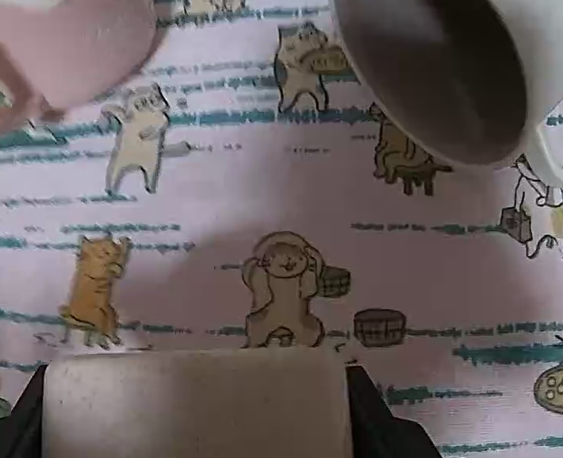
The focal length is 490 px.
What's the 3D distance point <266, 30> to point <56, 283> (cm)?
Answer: Around 13.9 centimeters, point to point.
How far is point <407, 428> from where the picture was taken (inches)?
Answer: It's roughly 3.5 inches from the lens.
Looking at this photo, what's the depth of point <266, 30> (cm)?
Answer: 20.5 centimeters or so.
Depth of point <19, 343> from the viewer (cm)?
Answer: The depth is 15.7 centimeters.
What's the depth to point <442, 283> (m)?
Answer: The depth is 0.154 meters.
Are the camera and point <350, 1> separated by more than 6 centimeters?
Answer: Yes.
